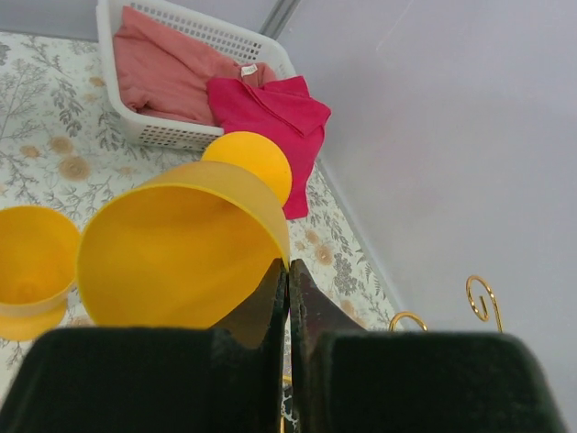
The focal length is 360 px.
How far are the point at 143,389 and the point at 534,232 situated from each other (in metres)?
0.643

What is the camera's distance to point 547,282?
54.3cm

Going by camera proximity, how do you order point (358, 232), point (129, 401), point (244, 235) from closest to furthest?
1. point (129, 401)
2. point (244, 235)
3. point (358, 232)

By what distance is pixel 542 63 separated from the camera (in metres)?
0.494

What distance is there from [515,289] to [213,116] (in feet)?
1.900

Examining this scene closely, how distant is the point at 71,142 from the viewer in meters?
0.516

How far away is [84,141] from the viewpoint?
52.8cm

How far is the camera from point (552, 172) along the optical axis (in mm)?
511

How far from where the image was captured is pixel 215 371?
3.1 cm

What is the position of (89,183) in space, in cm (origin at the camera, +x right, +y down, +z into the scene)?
(-28.0, -4.7, 50.5)

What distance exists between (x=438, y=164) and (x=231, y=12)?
0.529 meters

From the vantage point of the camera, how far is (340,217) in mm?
762

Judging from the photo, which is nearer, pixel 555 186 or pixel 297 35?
pixel 555 186

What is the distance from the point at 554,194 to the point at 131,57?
67.3cm

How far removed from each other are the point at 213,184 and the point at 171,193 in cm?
4.4

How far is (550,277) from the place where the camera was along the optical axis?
53.8 cm

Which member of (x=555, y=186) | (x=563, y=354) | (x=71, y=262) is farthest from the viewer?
(x=563, y=354)

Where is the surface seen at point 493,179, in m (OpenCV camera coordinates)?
(0.328, -0.060, 0.570)

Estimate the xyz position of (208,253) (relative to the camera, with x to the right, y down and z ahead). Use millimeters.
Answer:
(-44, 20, 197)

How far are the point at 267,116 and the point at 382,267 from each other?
39.4cm

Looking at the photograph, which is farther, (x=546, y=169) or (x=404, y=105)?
(x=404, y=105)

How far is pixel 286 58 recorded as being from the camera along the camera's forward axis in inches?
28.70

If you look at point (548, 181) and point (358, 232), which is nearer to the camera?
point (548, 181)
